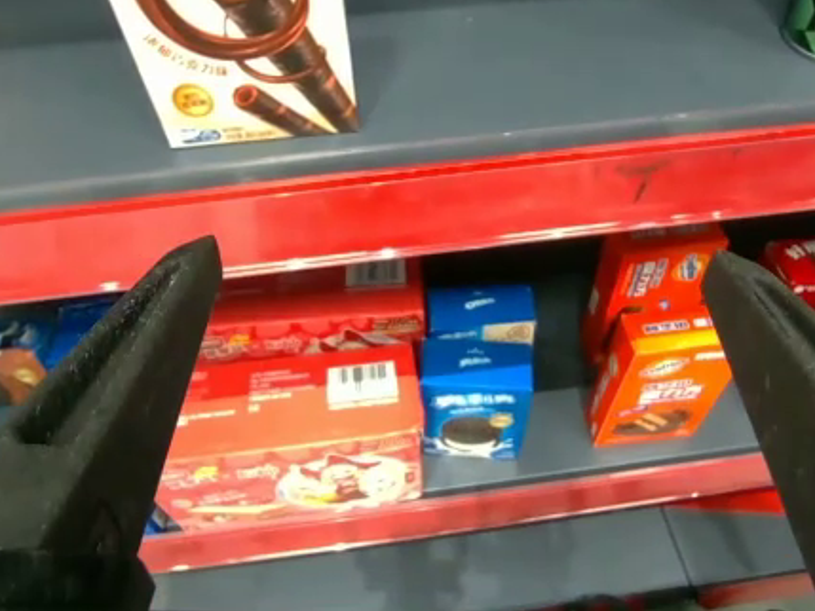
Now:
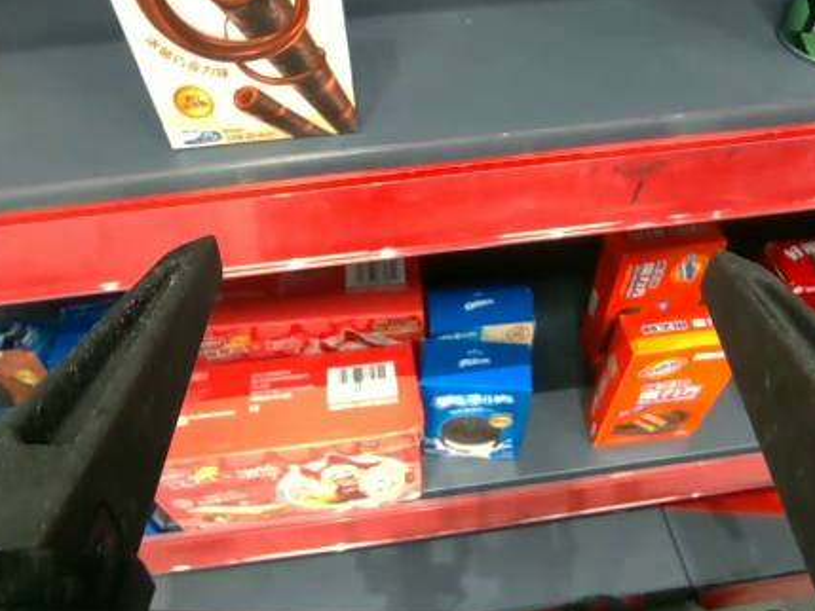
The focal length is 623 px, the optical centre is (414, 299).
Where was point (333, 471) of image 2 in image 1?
[333, 471]
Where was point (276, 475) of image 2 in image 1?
[276, 475]
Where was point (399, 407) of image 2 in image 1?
[400, 406]
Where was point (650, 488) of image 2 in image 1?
[650, 488]
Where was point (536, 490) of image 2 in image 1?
[536, 490]
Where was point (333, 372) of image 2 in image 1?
[333, 372]
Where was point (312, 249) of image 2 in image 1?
[312, 249]
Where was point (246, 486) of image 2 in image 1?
[245, 486]
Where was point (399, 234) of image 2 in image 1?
[400, 234]
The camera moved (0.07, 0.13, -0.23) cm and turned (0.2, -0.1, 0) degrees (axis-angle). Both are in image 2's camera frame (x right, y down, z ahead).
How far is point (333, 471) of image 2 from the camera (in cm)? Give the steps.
In image 1: (333, 471)
Lens distortion: small
Without the rotation = (333, 471) rotated by (-0.2, 0.1, 0) degrees = (334, 473)
Parallax in y = 473 − 471 = 2 px, too small to triangulate
Estimated depth ≈ 52.2 cm
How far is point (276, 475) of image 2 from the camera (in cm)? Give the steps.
In image 1: (276, 475)
Lens distortion: small
Without the rotation = (276, 475) rotated by (-0.2, 0.1, 0) degrees = (277, 477)
Parallax in y = 477 − 475 = 2 px, too small to triangulate
Estimated depth ≈ 51.4 cm
